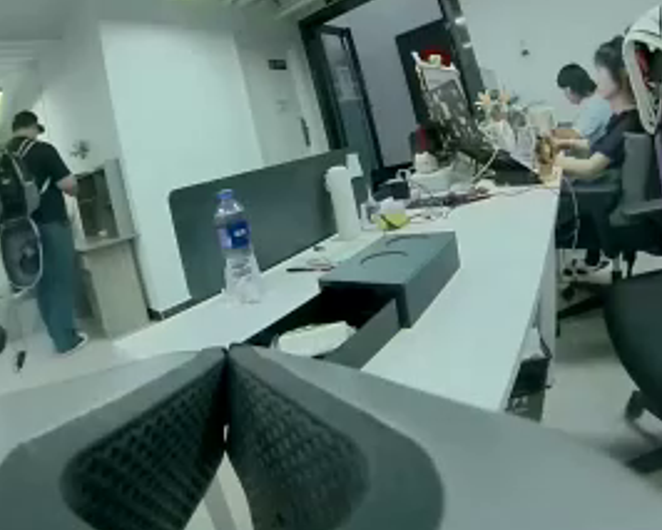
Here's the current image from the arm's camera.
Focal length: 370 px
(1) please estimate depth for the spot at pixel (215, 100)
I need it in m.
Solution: 2.89
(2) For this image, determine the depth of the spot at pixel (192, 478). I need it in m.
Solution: 0.10
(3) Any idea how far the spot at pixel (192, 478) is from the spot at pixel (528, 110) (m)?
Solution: 2.45
